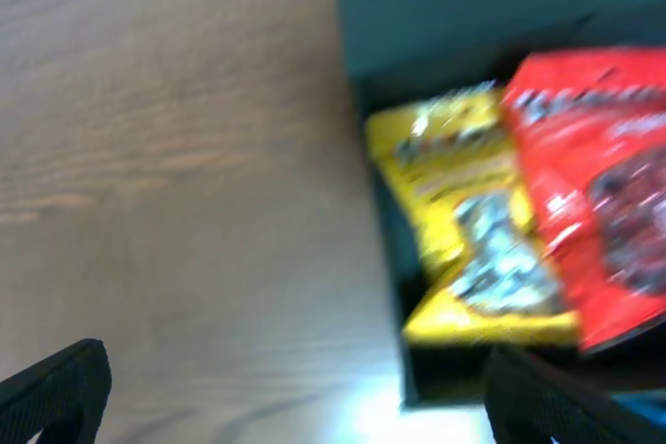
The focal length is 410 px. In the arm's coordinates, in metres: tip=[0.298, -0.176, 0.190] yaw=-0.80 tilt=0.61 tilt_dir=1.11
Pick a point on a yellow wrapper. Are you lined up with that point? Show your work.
Yellow wrapper: pixel (438, 141)
Spot straight below the gripper: (355, 299)
Offset right in the image ≈ 0.054 m
Offset up in the image ≈ 0.099 m
Image right, in the arm's axes = (cos(yaw), sin(yaw)) = (cos(-0.80), sin(-0.80)) = (0.697, -0.717)
Image up, in the arm's axes = (-sin(yaw), cos(yaw)) = (0.717, 0.697)
Move = offset right × image right + offset up × image up = 0.054 × (0.697, -0.717) + 0.099 × (0.717, 0.697) = (0.109, 0.030) m
Goal = tip + move = (0.298, -0.176) + (0.109, 0.030) = (0.407, -0.146) m
Length of the move = √(0.109² + 0.030²) = 0.113 m
Lined up (within 0.02 m)? 0.113 ≥ 0.02, so no
